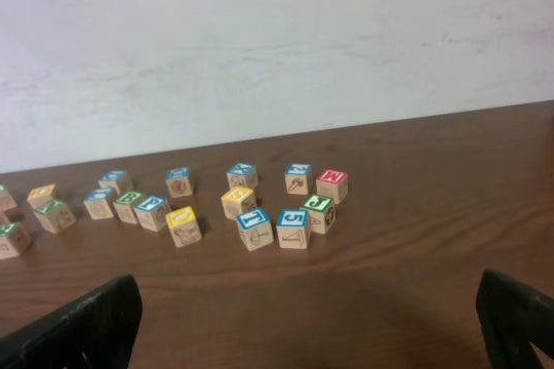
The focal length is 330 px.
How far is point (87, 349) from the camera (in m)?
0.070
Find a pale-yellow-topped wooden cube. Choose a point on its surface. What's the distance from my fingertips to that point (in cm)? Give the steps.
Where the fingertips would meet: pixel (301, 304), depth ≈ 9.5 cm
Pale-yellow-topped wooden cube: pixel (181, 218), depth ≈ 37.1 cm
Ahead = object depth - fingertip depth = 37.1 - 9.5 = 27.6 cm
Right of the fingertips ≈ -13.5 cm
Down from the fingertips ≈ 0.6 cm
Straight-line distance = √(ahead² + right² + down²) = √(27.6² + (-13.5)² + 0.6²) = 30.7 cm
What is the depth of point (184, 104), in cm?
58.2
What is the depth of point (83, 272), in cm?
35.8
